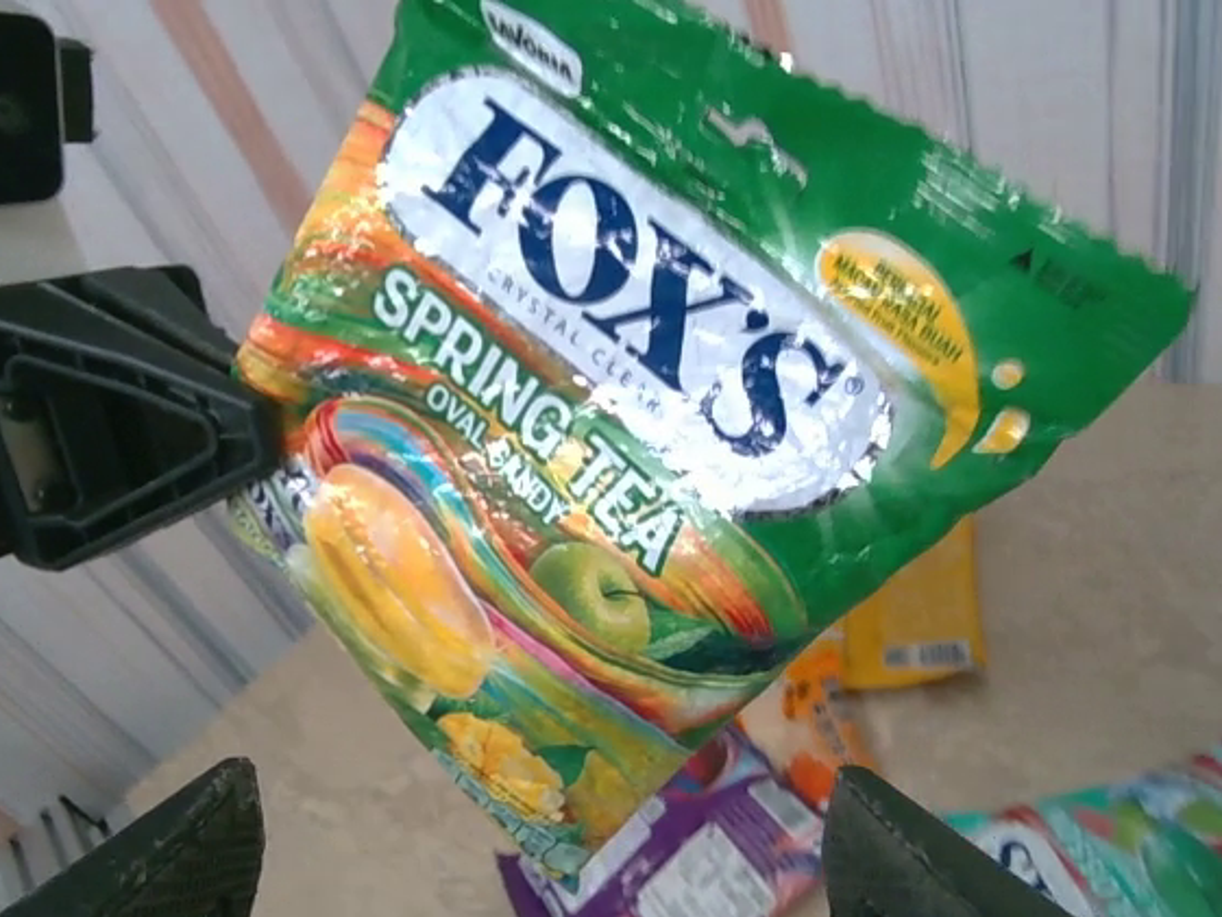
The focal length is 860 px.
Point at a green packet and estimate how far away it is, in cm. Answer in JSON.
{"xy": [645, 343], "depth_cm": 14.5}
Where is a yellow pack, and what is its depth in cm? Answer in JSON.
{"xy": [918, 632], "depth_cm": 50.7}
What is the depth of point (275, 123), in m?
0.735
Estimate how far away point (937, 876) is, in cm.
7.0
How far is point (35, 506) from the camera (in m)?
0.201
